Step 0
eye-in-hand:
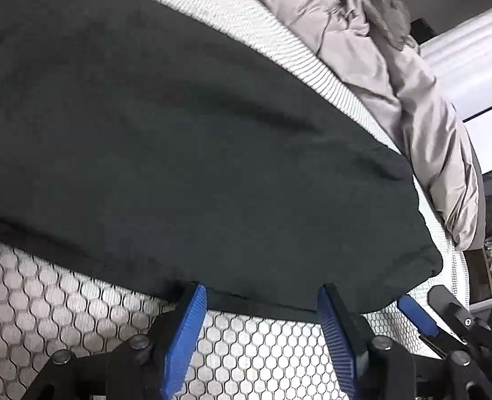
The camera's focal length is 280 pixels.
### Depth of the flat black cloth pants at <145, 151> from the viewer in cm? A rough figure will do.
15

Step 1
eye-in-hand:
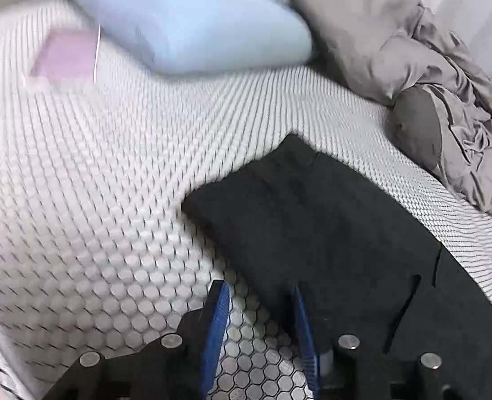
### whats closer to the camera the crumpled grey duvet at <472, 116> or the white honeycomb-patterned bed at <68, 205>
white honeycomb-patterned bed

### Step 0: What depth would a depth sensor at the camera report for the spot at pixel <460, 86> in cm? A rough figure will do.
163

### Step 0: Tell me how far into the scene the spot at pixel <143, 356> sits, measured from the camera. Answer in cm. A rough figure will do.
7

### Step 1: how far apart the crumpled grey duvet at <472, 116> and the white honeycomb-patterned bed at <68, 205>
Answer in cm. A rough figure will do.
91

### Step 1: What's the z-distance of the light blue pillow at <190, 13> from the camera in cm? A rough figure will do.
33

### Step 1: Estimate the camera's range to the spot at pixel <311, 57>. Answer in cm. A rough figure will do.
58

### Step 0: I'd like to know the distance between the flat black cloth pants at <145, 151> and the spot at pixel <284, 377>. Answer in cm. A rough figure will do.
17

